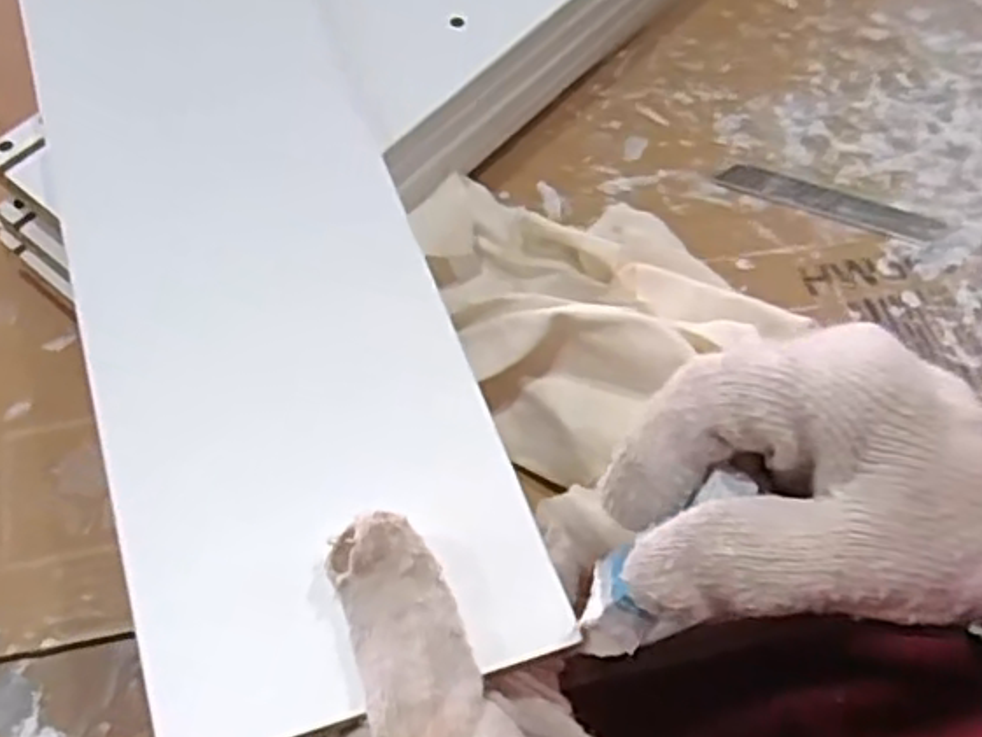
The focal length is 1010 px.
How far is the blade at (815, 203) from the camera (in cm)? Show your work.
Edges: (720, 172), (941, 235)
True size: about 10.7 cm
Apparent size = sqrt((941 - 720)^2 + (235 - 172)^2) = 230 px
Depth = focal length * true size / apparent size = 1010 * 10.7 / 230 = 47.0 cm
